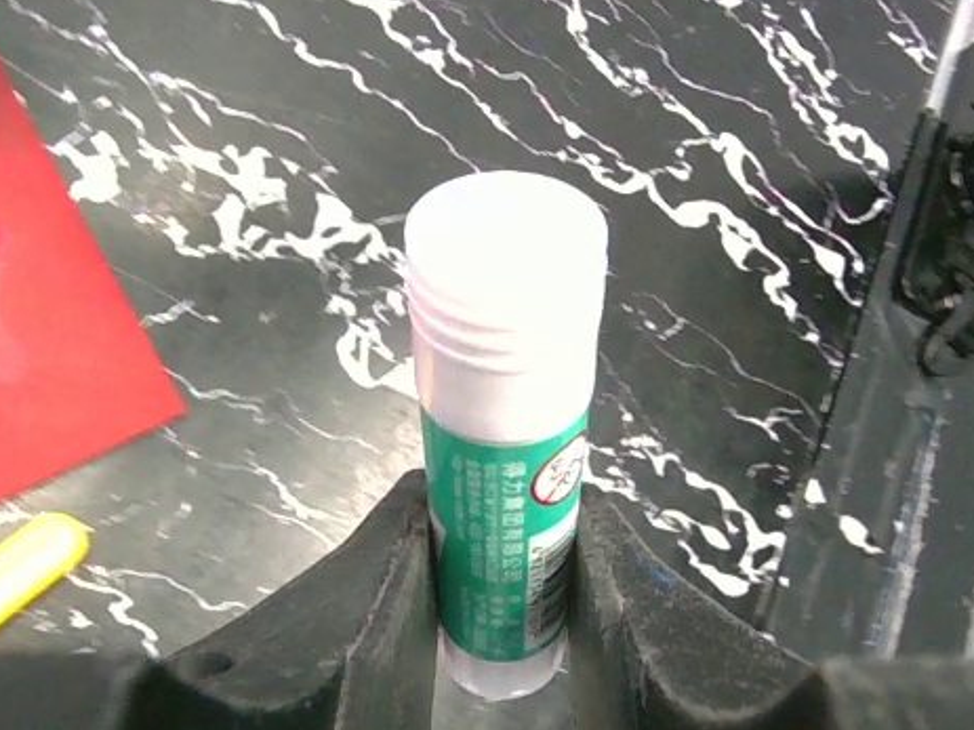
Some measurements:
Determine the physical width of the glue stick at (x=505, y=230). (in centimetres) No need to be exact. 2 centimetres
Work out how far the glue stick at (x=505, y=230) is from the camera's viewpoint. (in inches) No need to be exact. 4 inches
